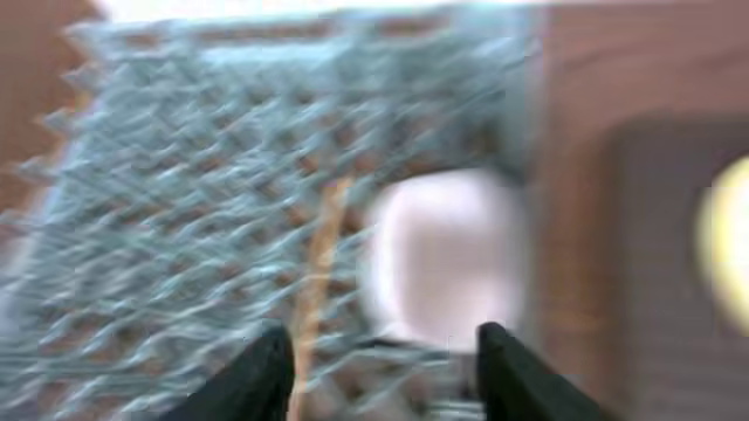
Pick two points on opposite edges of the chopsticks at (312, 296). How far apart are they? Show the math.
Actual size ≈ 2.5 cm
Opposite edges: (298, 293), (326, 299)
Apparent size = √((326 − 298)² + (299 − 293)²) = 29 px
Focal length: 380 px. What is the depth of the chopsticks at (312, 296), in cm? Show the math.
Depth = focal length × actual size / apparent size = 380 × 2.5 / 29 = 32.8 cm
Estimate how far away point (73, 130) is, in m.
0.48
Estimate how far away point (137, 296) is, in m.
0.36
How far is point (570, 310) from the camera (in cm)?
27.9
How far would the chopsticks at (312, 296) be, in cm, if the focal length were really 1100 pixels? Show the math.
Depth = focal length × actual size / apparent size = 1100 × 2.5 / 29 = 94.8 cm
